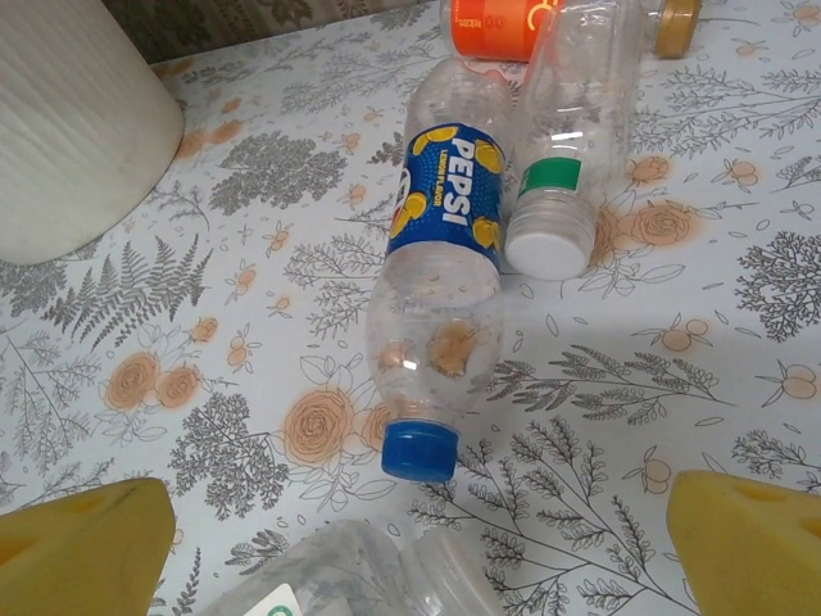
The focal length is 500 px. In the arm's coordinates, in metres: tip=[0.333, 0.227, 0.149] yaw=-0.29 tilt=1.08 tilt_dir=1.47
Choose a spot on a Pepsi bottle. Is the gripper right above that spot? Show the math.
Pepsi bottle: pixel (443, 257)
Where the gripper would land: (530, 577)
Offset right in the image ≈ -0.011 m
Offset up in the image ≈ 0.118 m
Image right, in the arm's axes = (cos(yaw), sin(yaw)) = (cos(-0.29), sin(-0.29)) = (0.958, -0.286)
Image up, in the arm's axes = (-sin(yaw), cos(yaw)) = (0.286, 0.958)
Move = offset right × image right + offset up × image up = -0.011 × (0.958, -0.286) + 0.118 × (0.286, 0.958) = (0.023, 0.116) m
Goal = tip + move = (0.333, 0.227) + (0.023, 0.116) = (0.356, 0.343) m
Distance to move = √(0.023² + 0.116²) = 0.118 m
Lined up (within 0.02 m)? 0.118 ≥ 0.02, so no
